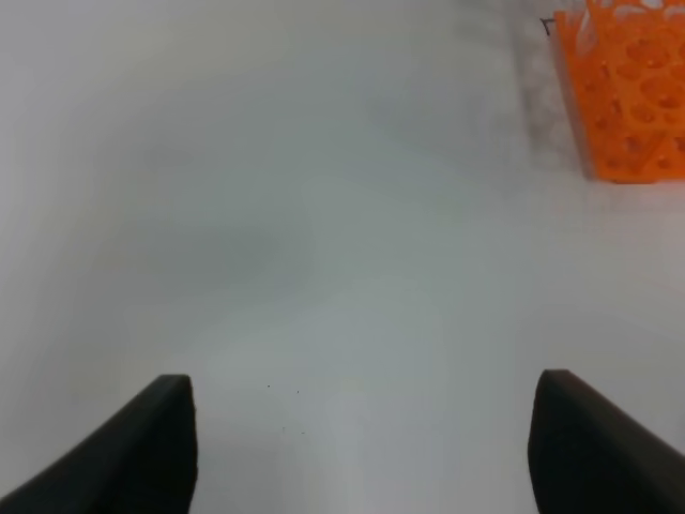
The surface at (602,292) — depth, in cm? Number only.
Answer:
40.1
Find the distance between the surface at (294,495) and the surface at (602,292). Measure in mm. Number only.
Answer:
219
